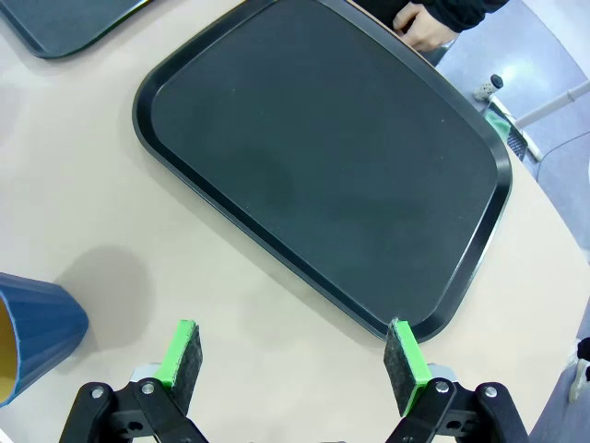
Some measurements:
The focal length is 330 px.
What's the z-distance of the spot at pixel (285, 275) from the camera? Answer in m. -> Somewhere near 0.264 metres.
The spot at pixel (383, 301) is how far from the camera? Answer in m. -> The depth is 0.275 metres.
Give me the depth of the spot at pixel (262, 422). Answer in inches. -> About 9.5 inches from the camera.
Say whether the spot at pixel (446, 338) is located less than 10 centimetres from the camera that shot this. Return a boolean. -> false
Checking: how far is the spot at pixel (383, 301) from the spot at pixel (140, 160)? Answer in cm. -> 23.8 centimetres
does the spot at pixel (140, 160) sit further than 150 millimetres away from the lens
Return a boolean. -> true
